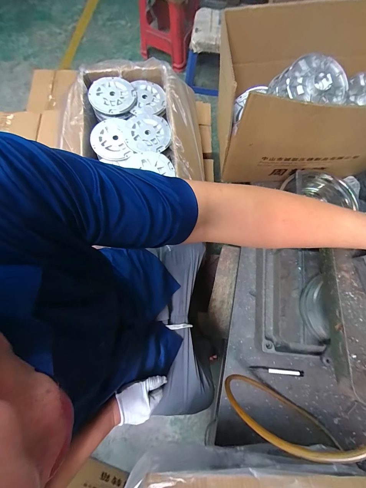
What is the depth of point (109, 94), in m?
0.683
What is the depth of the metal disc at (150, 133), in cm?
66.8
